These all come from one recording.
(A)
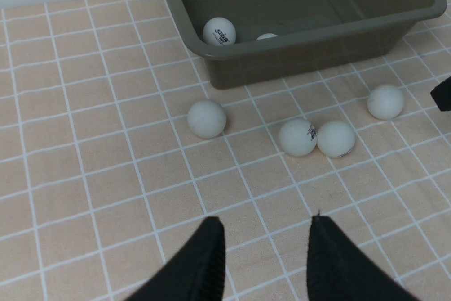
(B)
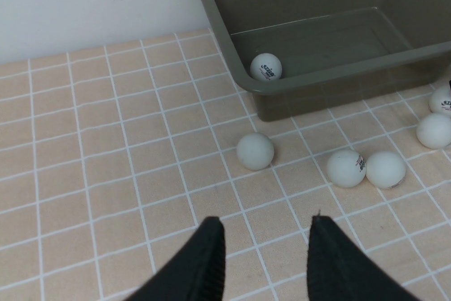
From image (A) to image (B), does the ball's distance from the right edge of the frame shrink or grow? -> Shrink.
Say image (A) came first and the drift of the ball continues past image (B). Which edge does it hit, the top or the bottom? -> The bottom.
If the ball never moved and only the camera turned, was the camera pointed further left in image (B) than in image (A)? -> Yes.
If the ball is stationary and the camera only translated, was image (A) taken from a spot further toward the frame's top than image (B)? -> No.
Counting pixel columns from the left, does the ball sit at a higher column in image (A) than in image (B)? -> No.
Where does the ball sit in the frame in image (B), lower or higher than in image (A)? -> Lower.
